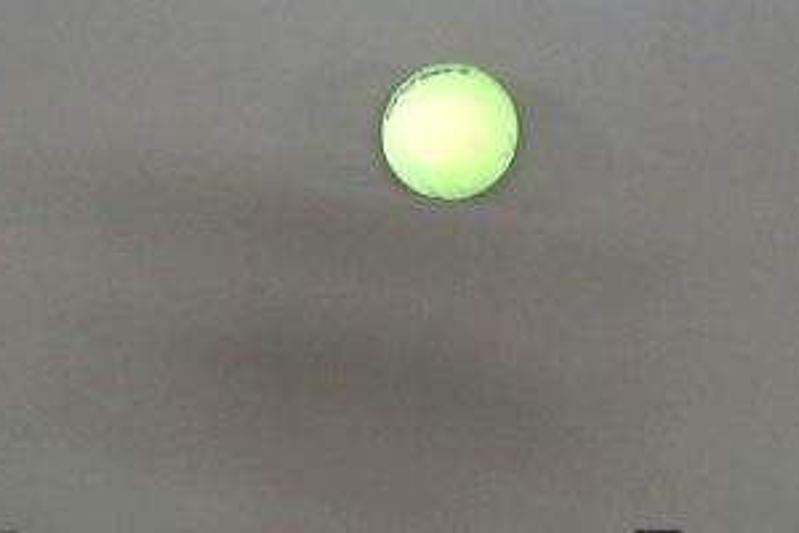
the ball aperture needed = 7.1 cm
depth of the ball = 52.1 cm
